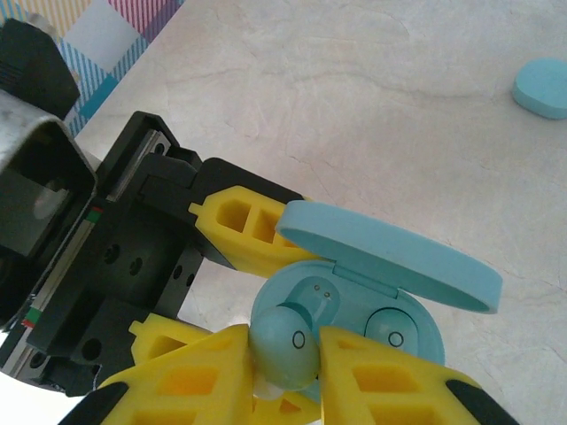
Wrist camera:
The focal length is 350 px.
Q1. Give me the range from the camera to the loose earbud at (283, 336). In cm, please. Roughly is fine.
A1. 8cm

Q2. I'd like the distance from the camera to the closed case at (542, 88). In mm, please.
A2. 301mm

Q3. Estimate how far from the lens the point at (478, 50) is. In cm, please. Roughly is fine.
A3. 35cm

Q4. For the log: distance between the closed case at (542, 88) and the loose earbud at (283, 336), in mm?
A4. 346mm

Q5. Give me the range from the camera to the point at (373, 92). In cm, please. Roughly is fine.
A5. 39cm

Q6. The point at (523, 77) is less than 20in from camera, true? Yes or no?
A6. Yes

